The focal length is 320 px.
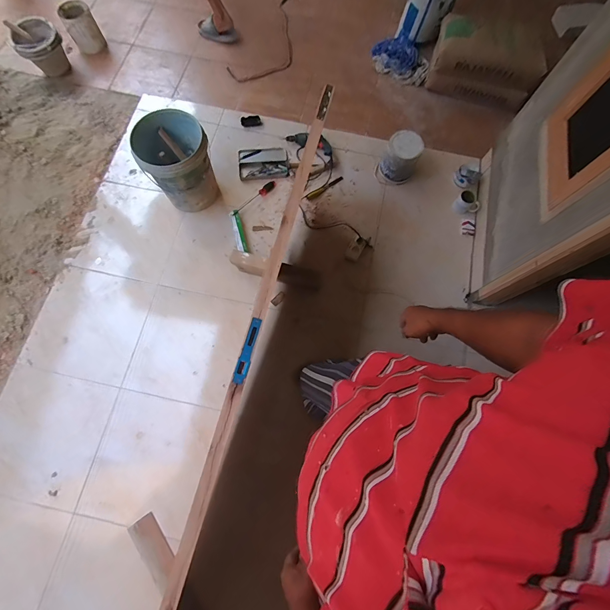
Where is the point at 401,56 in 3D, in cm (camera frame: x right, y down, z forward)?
(61.0, -156.9, 201.1)

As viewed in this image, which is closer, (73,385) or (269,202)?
(73,385)

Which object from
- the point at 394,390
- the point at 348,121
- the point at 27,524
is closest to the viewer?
the point at 394,390

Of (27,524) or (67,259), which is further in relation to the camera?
(67,259)

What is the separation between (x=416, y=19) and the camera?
6.457ft

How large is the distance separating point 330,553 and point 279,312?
1.23 m

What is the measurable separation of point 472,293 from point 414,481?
1.51 metres

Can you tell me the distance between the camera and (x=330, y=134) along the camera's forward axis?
1801 mm

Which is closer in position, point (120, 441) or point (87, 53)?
point (120, 441)

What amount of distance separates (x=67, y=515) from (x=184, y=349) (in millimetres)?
785

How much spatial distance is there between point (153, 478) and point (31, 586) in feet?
1.92

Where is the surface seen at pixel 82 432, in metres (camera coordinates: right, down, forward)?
(-0.939, 0.539, 1.344)

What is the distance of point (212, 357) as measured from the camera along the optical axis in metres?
1.47

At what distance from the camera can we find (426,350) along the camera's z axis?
1.48 meters

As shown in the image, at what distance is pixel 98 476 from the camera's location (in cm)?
131.6

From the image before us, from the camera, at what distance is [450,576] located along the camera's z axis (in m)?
0.18

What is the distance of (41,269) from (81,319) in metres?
0.34

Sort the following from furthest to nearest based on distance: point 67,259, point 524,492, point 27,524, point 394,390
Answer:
point 67,259
point 27,524
point 394,390
point 524,492

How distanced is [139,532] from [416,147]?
2.11 m

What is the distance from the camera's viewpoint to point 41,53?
6.116 ft

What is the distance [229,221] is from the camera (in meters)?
1.62

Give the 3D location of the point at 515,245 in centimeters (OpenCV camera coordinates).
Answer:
(92.6, -26.2, 140.4)

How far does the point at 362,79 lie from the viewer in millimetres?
1955
